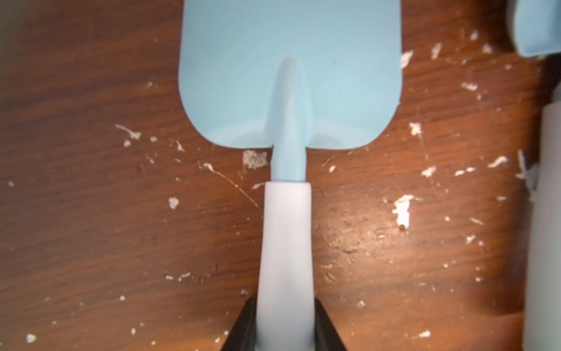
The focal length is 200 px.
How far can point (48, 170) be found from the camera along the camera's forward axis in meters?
0.08

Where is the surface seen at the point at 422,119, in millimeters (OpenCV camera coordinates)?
(57, -24, 79)

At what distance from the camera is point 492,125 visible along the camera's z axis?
0.08 m

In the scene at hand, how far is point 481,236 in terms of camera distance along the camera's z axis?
0.300 ft

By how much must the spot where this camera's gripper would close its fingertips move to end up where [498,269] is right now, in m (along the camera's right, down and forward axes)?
(0.107, -0.011, 0.001)

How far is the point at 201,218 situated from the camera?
85mm

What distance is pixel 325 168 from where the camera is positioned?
81 millimetres

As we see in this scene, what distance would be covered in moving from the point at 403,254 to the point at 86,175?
0.464ft

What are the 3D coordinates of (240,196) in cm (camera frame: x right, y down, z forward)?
(-1.7, 0.5, 8.3)

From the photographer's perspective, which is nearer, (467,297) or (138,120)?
(138,120)

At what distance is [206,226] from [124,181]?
37mm

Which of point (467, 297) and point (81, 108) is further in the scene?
point (467, 297)

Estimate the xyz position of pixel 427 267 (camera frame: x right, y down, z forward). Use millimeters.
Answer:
(70, 37, 94)

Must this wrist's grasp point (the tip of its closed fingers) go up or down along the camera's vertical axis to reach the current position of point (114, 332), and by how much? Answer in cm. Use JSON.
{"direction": "down", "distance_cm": 1.8}

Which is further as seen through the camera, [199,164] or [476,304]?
[476,304]

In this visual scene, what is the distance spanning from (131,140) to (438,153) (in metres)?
0.12

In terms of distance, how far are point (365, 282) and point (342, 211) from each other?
0.04 metres

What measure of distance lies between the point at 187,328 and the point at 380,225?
0.10m

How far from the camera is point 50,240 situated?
0.09 meters

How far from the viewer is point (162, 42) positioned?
0.07 metres

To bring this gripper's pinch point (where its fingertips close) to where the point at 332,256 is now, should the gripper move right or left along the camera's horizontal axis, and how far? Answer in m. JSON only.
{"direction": "right", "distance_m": 0.024}

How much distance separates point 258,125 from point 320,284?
7.3 centimetres

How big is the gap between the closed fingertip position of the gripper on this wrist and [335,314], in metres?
0.03

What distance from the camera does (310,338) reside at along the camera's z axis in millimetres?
72

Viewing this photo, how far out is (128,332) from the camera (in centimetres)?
9.7
